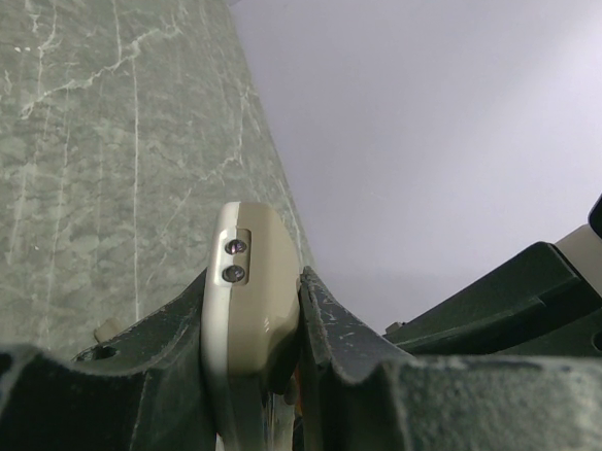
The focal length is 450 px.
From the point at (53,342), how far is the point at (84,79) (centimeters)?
They're about 23.3cm apart.
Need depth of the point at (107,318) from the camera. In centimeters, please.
It's roughly 31.3cm from the lens.
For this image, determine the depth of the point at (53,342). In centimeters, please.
26.7cm or so.
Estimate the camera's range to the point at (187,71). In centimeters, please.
Roughly 58.0cm.
